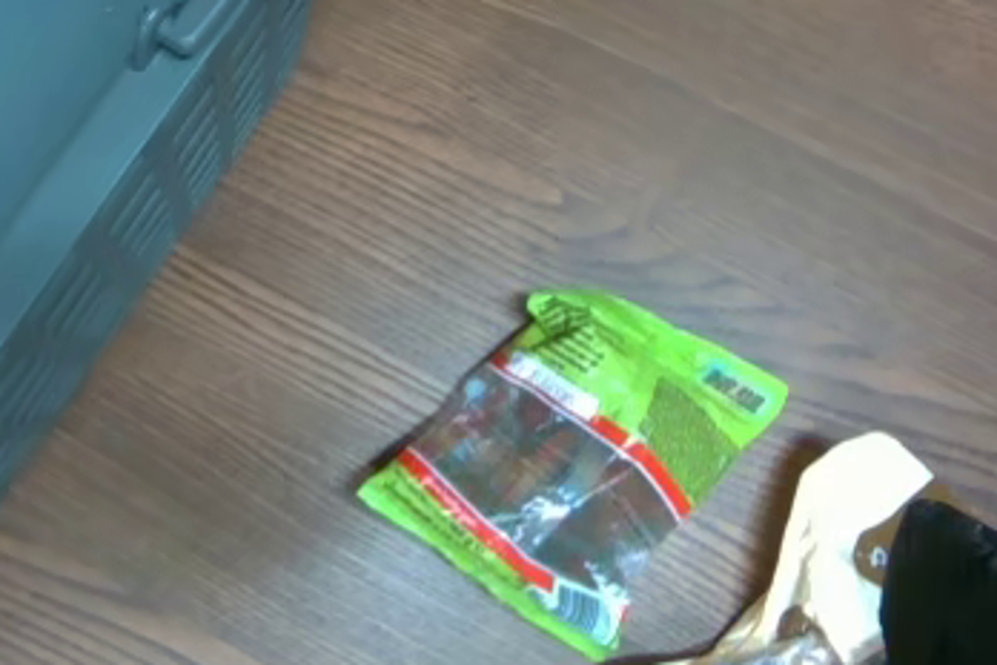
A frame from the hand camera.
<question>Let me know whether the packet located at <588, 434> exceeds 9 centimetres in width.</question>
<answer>Yes.</answer>
